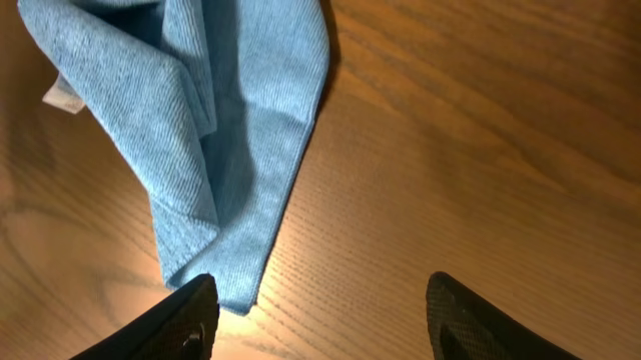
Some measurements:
Question: Work out how far the gripper fingertips are from the cloth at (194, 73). Roughly is fine. Tell me briefly.
Answer: The gap is 16cm.

Question: Work out how far the gripper fingertips are from the small white sewn-in label. Roughly is fine. Tell me briefly.
Answer: The gap is 28cm.

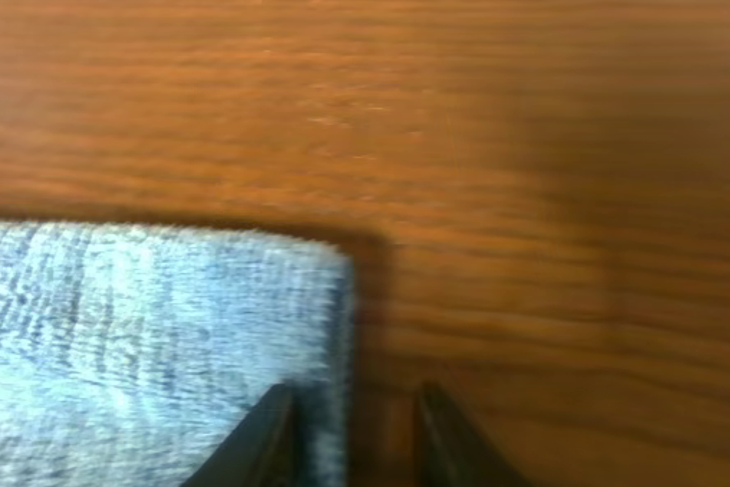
Question: Work out how far the gripper fingertips are from the cloth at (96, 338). Roughly is fine. Tell me briefly.
Answer: The gap is 6cm.

